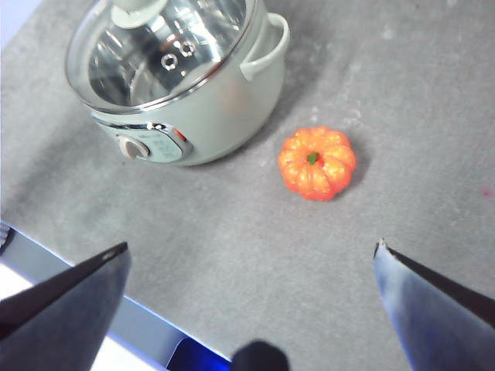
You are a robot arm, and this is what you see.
Which way along the image's horizontal axis does the lid at (x=138, y=53) need to go to meet the orange pumpkin at (x=317, y=158)? Reply with left or right.
right
To get to the pot at (x=179, y=77), must the orange pumpkin at (x=317, y=158) move right or left in the picture?
left
Is the orange pumpkin at (x=317, y=158) too wide for fingers limited to a 55 mm opening?
Yes
If someone slid the lid at (x=138, y=53) over to the orange pumpkin at (x=317, y=158), would it travel up or down in the frame?
down
If the robot picked up the orange pumpkin at (x=317, y=158), which way would it have to carry it in the image to reach the pot at (x=179, y=77), down or up?
up
